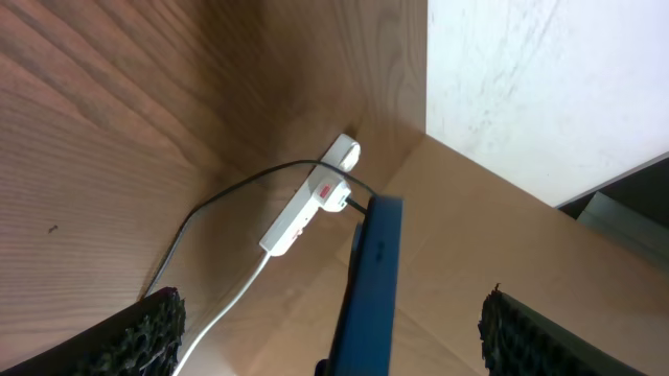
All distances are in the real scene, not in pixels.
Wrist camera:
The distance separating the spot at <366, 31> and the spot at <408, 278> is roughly 60.3 cm.
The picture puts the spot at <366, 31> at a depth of 39.3 cm.
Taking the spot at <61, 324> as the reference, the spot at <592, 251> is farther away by 45.2 cm.
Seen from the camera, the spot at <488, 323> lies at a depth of 9.3 cm.
